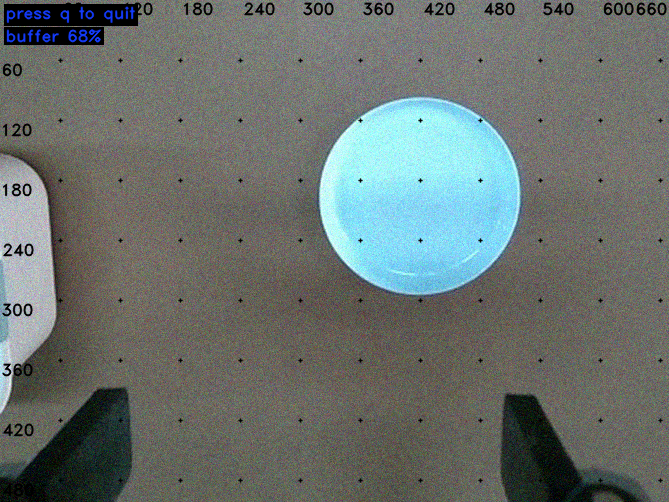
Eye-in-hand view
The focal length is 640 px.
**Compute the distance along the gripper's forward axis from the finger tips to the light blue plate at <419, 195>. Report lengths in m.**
0.438

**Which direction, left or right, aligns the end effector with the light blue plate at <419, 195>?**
right

